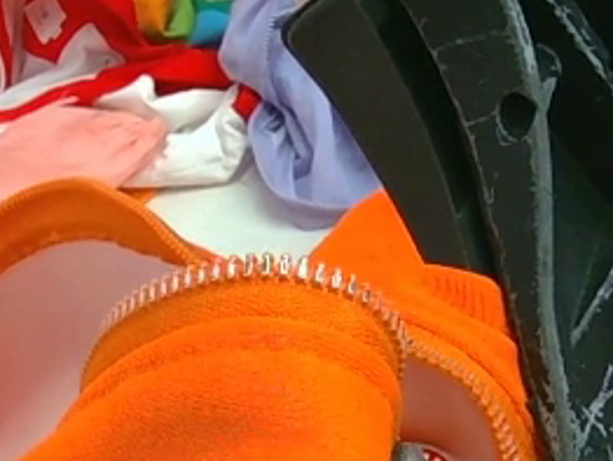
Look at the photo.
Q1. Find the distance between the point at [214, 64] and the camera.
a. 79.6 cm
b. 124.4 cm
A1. a

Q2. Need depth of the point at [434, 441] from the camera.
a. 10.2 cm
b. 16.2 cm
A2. b

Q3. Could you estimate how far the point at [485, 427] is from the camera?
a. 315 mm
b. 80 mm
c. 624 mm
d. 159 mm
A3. d

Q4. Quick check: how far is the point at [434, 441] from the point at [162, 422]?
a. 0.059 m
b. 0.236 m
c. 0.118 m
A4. a

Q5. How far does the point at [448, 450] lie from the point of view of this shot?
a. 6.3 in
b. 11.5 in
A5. a

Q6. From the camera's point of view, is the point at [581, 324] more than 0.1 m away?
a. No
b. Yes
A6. b

